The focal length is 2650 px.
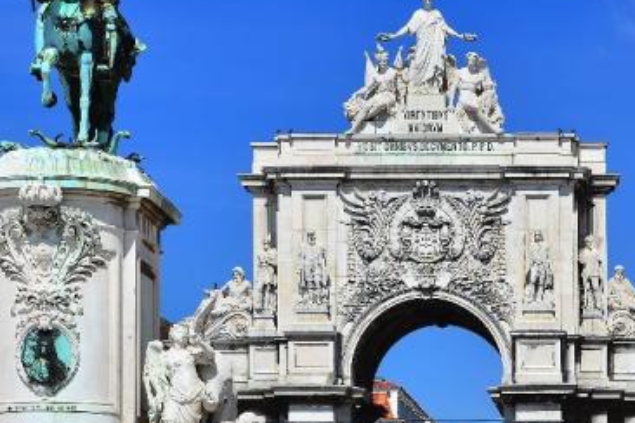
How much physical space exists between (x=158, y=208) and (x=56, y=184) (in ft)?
5.00

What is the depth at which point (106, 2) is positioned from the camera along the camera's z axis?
28511 mm

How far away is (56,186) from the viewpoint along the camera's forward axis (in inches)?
1079

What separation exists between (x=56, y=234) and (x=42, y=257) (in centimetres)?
28

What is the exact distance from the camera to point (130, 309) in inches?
1088

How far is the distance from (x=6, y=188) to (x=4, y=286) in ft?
3.41

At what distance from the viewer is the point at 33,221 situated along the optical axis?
2744 centimetres

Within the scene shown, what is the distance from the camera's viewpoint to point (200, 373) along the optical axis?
27807mm

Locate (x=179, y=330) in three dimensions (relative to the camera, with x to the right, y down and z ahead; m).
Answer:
(-1.44, 1.24, 27.58)

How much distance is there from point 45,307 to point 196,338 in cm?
164

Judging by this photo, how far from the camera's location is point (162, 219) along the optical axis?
29.0m

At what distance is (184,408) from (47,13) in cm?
451

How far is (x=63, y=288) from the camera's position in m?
27.5

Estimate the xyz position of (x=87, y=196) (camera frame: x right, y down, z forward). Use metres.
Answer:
(-2.40, -0.16, 27.58)

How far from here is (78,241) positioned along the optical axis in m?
27.5

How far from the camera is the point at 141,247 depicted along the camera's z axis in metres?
28.1

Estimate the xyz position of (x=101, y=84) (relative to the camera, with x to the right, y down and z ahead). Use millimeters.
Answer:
(-2321, -1371, 28449)

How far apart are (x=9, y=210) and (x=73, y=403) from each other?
2.14 m
